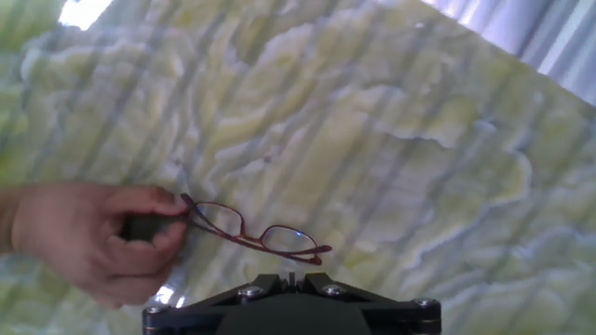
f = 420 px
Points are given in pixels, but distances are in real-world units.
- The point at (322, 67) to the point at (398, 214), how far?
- 147mm
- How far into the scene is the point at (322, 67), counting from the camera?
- 369mm
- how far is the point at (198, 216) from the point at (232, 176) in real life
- 49mm
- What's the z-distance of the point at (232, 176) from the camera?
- 382mm
